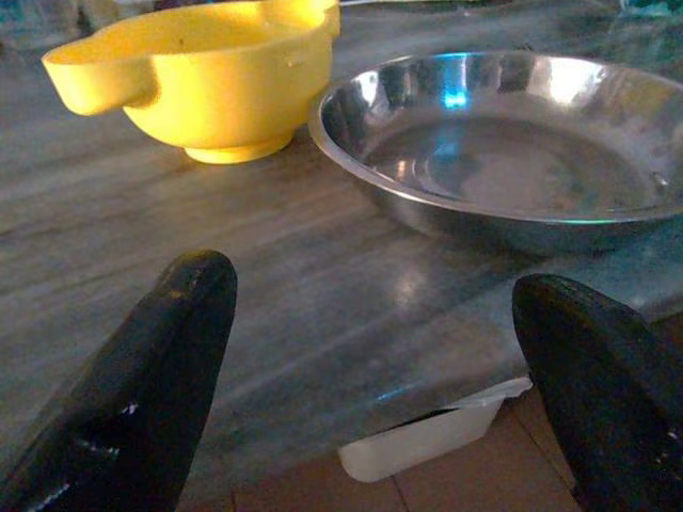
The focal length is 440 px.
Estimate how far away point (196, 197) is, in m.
0.18
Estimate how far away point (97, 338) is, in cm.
12.6
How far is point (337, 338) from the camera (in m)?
0.12
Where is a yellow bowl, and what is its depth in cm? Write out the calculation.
Location: (208, 86)
Edge pixels: (61, 99), (330, 73)
Span in the image = √((330 − 61)² + (99 − 73)²) = 270 px
Real span ≈ 10.9 cm
Distance = focal length × real span ÷ span in the image = 440 × 10.9 ÷ 270 = 17.8 cm
